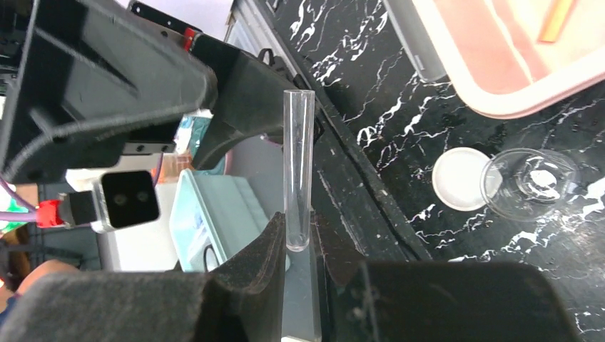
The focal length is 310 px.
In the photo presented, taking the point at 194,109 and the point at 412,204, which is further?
the point at 412,204

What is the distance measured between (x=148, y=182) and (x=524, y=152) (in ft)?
1.10

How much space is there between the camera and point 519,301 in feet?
0.10

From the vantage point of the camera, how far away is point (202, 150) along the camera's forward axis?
24.2cm

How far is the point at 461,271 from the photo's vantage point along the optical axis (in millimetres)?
33

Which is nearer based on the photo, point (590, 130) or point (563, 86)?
point (563, 86)

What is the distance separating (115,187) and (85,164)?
0.170 feet

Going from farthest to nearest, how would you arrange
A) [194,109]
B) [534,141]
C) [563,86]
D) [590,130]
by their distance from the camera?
[534,141] > [590,130] > [563,86] > [194,109]

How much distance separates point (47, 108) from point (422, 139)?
35.1 centimetres

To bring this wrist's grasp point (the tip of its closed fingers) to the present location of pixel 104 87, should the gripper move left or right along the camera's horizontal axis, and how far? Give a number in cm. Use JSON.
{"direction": "left", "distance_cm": 7.7}

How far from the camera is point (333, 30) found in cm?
47.4

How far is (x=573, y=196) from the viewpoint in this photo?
265 mm

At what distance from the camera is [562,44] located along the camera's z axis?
0.857ft

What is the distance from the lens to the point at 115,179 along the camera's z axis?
0.22 meters

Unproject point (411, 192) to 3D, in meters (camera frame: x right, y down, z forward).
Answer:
(0.137, 0.023, 0.390)

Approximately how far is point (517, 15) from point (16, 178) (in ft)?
1.28

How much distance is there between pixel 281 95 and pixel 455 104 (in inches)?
8.98

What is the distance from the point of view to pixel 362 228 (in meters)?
0.46

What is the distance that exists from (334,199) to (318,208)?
4.4cm

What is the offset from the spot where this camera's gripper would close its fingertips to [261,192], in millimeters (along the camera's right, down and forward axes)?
(-82, 21, 523)

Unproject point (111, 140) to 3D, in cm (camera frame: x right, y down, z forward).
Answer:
(-11.2, -2.0, 18.0)

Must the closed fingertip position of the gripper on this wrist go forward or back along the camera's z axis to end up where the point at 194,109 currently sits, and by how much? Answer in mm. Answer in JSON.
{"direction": "back", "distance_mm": 36}

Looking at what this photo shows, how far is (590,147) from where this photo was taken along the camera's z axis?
0.26 metres

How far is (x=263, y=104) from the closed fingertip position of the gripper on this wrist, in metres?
0.09

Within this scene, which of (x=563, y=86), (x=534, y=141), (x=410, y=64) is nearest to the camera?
(x=563, y=86)

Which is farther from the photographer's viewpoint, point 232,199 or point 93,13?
point 232,199

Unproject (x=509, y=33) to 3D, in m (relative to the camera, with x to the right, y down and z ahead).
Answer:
(0.190, -0.129, 0.282)
